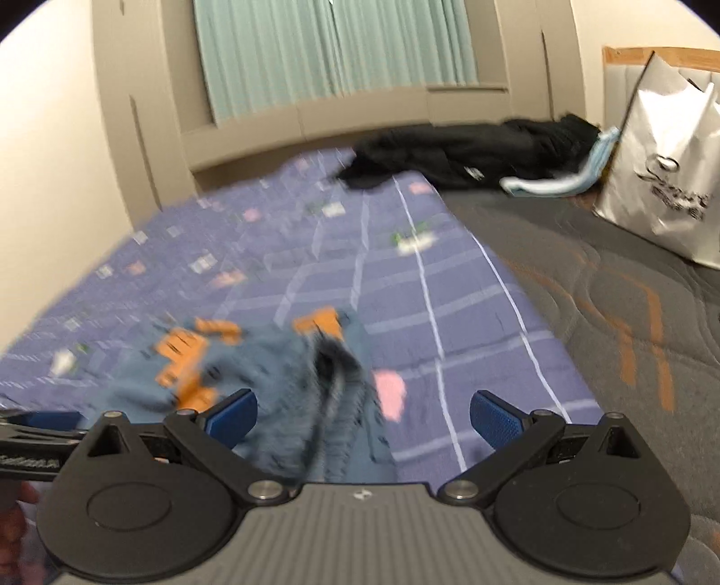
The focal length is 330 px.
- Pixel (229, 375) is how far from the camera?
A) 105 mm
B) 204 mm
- B) 204 mm
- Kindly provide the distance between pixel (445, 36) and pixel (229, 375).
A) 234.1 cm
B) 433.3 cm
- A) 234.1 cm
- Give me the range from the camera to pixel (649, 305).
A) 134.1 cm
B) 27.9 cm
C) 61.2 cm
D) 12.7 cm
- B) 27.9 cm
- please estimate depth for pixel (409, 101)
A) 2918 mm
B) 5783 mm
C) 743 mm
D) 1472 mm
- D) 1472 mm
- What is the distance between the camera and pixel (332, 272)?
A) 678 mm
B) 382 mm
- B) 382 mm
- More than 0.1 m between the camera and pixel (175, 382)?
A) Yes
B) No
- A) Yes
